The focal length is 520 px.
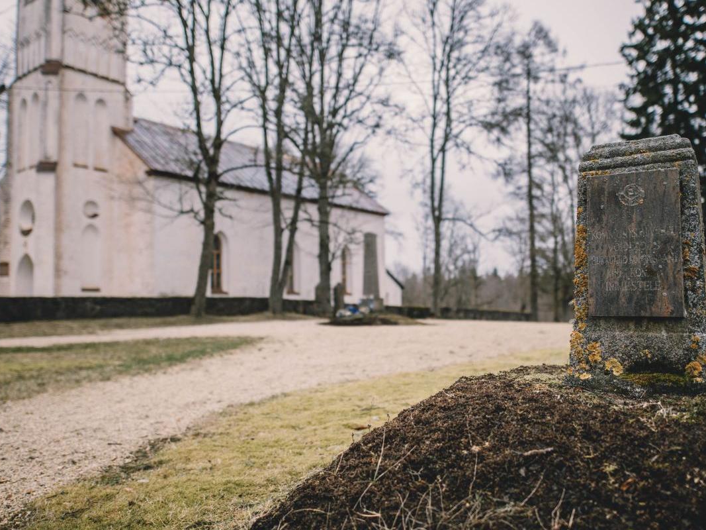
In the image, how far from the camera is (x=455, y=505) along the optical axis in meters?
2.24

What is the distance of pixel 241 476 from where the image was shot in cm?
348

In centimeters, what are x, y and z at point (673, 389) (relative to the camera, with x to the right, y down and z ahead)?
(194, 75, 306)

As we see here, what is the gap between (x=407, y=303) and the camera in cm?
4931

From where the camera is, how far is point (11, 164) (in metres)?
25.4

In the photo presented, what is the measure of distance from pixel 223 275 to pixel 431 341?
18476mm

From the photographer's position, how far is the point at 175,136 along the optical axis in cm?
2990

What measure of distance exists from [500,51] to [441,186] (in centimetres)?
614

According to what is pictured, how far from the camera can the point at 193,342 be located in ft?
39.1

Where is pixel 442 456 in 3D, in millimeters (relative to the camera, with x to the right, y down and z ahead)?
(442, 939, 2527)

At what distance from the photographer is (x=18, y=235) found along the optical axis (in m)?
24.2

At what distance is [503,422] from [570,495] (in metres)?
0.54

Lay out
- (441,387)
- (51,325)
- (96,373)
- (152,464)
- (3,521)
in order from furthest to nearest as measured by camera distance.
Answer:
(51,325)
(96,373)
(441,387)
(152,464)
(3,521)

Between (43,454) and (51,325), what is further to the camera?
(51,325)

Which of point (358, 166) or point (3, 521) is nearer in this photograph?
point (3, 521)

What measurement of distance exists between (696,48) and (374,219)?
71.7ft

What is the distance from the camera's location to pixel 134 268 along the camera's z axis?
24193mm

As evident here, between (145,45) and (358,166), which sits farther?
(358,166)

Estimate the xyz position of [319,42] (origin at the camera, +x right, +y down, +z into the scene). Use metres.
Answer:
(-1.29, -8.82, 20.59)

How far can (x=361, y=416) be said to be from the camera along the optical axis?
4629 millimetres

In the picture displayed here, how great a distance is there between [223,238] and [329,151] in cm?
1041

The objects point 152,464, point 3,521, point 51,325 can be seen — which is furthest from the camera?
point 51,325

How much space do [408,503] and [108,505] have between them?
1.99 m
